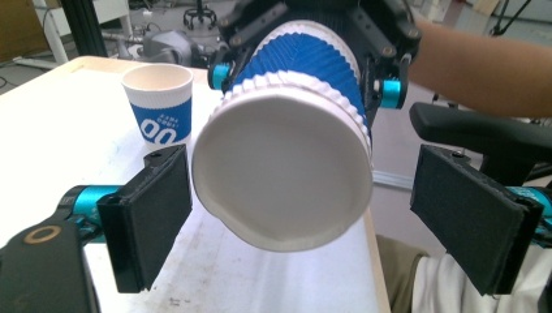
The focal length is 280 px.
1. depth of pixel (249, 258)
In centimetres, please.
I'd estimate 25.5 cm.
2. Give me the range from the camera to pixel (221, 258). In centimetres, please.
I'd say 25.3 cm.
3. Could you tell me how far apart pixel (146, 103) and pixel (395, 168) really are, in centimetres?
Straight line: 135.6 cm.
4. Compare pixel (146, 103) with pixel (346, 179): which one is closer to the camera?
Pixel (346, 179) is closer to the camera.
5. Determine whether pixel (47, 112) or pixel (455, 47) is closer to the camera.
The closer one is pixel (455, 47).
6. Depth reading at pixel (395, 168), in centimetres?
Its depth is about 143.3 cm.
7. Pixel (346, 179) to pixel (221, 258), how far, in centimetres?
They're about 19.6 cm apart.
